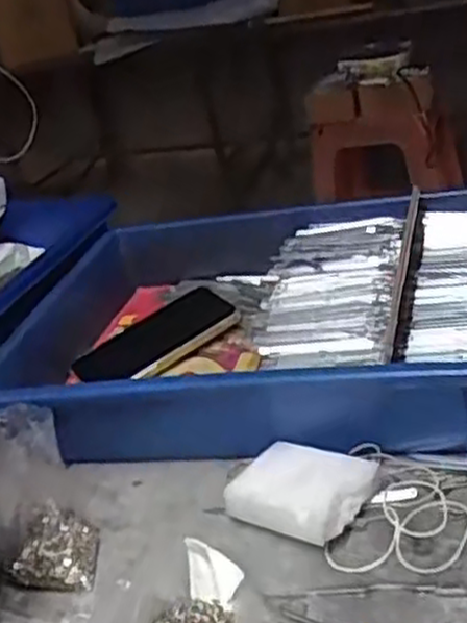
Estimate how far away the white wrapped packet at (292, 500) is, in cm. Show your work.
Edge pixels: (231, 479), (360, 509)
Actual span: about 8.5 cm
Apparent span = sqrt((360 - 231)^2 + (509 - 479)^2) = 132 px
Focal length: about 810 px
Depth = focal length * actual span / apparent span = 810 * 8.5 / 132 = 52.2 cm
